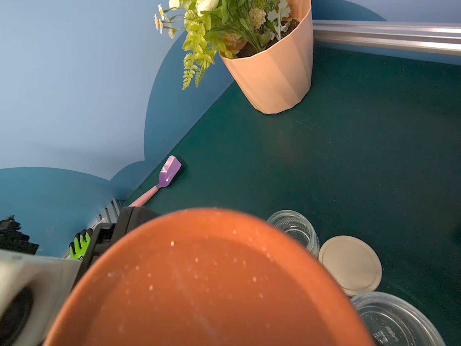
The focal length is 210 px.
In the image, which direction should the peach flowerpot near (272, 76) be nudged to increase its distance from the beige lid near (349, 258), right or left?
Left.

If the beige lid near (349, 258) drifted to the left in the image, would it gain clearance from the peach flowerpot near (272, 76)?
No.

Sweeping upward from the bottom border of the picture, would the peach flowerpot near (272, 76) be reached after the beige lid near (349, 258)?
Yes.

